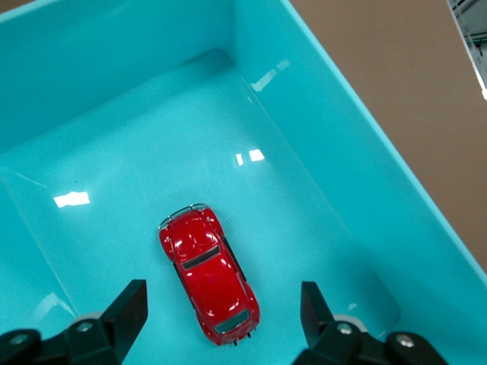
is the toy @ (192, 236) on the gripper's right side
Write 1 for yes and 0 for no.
0
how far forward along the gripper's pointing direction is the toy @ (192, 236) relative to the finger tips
2.3 inches
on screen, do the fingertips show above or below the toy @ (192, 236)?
below
